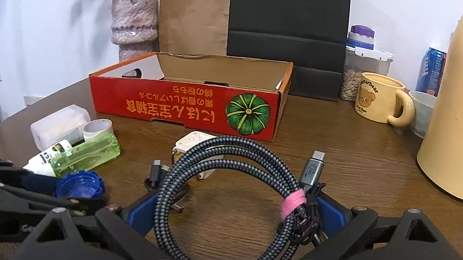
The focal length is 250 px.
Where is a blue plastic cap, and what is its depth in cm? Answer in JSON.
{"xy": [81, 183], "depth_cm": 20.7}
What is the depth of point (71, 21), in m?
0.711
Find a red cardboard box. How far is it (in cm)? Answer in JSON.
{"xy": [213, 93], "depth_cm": 32.4}
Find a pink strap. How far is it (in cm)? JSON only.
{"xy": [296, 199], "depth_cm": 12.7}
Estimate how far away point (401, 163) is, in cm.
29.8
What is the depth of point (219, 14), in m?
0.538
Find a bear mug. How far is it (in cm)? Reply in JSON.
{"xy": [382, 96], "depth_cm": 40.0}
